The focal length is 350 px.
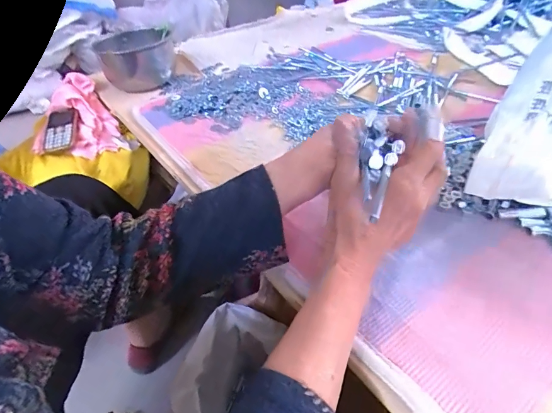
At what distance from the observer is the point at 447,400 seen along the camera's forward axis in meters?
0.275

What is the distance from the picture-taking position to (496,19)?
106.6cm

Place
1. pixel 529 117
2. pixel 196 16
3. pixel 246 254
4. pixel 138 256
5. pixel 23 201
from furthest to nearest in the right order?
pixel 196 16
pixel 529 117
pixel 246 254
pixel 138 256
pixel 23 201

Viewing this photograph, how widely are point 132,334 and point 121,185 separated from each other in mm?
336

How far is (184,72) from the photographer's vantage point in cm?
79.1

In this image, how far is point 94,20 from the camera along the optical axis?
6.084 feet

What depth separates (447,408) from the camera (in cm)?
27.1

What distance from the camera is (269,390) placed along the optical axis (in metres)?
0.238

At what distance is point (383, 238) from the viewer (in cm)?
28.6

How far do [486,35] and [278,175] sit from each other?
0.909 m

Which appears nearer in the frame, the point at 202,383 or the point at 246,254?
the point at 246,254

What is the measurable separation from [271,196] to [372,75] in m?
0.516

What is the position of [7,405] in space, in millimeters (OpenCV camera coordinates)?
(-167, 124, 219)

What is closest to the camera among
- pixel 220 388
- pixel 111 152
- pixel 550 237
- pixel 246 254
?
pixel 246 254

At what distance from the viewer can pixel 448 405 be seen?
27.3 centimetres

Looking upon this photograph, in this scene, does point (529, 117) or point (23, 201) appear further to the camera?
point (529, 117)

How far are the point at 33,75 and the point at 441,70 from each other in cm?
193.2

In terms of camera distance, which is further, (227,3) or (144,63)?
(227,3)

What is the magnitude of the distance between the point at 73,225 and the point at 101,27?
200.5 centimetres

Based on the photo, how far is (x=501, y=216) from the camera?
0.415 m

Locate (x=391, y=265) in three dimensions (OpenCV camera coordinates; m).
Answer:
(0.118, 0.061, 0.364)

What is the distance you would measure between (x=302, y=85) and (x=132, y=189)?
395 mm

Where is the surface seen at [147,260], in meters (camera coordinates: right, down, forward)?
(-0.112, 0.048, 0.310)
